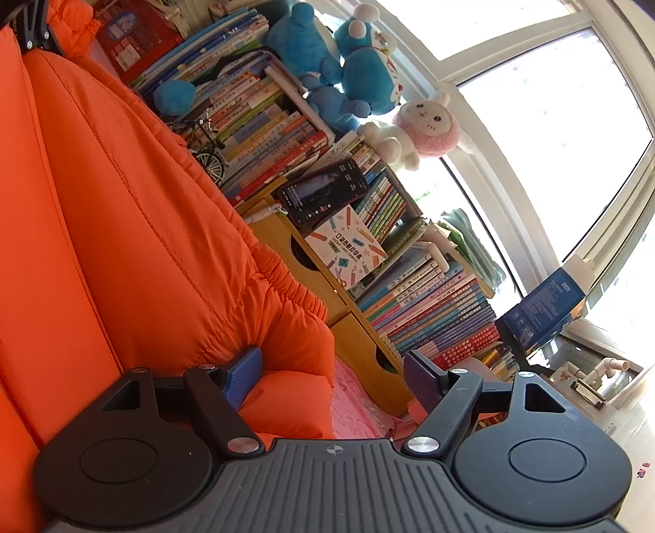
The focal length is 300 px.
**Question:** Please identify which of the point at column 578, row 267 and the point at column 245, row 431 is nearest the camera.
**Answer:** the point at column 245, row 431

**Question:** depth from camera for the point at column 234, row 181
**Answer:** 0.517 metres

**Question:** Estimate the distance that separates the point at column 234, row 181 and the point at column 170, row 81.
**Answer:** 0.238 metres

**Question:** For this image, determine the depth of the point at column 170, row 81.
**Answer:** 0.407 metres

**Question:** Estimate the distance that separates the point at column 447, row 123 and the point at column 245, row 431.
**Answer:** 0.692 metres

